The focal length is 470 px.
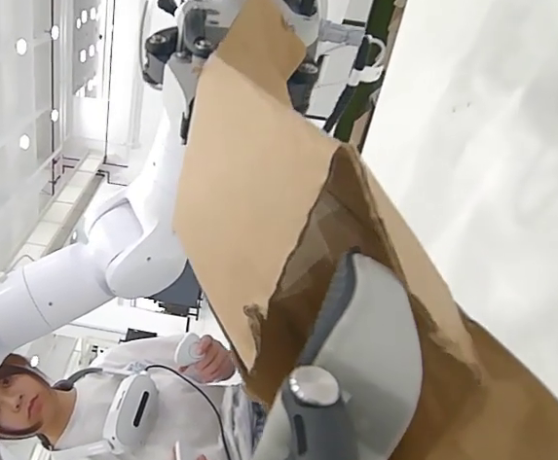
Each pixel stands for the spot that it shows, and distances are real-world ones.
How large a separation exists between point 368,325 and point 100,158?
24.845 feet

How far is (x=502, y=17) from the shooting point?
42.1 centimetres

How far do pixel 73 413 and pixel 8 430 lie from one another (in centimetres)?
13.7

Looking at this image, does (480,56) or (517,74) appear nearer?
(517,74)

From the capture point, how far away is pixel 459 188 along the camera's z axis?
0.451 meters

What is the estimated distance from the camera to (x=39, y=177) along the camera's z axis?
6.473 metres

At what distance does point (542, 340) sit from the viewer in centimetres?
32.9

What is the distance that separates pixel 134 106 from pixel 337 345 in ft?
23.911

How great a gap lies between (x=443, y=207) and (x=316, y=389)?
41.0cm

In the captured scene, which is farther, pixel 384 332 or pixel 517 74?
pixel 517 74

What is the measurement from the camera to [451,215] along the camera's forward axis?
0.459 m

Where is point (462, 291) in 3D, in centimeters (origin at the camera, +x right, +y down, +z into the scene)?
(14.8, 5.1, 42.5)

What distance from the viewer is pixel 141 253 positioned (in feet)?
1.641

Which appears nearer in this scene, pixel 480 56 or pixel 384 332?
pixel 384 332

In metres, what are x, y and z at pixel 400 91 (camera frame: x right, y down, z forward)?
(0.135, -0.161, 0.599)

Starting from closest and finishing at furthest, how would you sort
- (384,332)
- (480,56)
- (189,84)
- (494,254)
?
(384,332)
(189,84)
(494,254)
(480,56)

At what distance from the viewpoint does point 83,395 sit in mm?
903

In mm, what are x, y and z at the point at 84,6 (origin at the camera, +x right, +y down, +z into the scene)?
(-2745, -3268, 6367)

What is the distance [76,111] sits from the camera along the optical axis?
684.8 centimetres

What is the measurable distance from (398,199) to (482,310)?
0.199 meters

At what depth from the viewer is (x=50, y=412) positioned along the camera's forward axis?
33.29 inches

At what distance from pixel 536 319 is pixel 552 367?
34 millimetres

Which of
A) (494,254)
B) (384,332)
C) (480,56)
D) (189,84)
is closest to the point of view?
(384,332)
